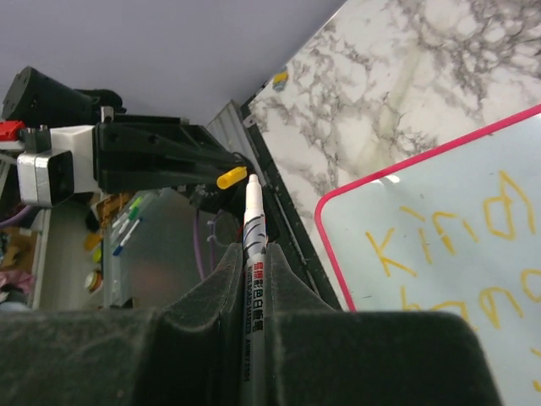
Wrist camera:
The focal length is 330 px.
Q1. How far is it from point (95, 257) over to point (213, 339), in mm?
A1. 2831 mm

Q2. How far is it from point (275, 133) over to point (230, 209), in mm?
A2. 179 mm

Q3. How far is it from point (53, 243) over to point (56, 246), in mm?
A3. 30 mm

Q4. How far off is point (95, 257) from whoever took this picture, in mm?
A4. 2526 mm

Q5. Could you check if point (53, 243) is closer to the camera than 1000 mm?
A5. no

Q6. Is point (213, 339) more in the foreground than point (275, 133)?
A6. yes

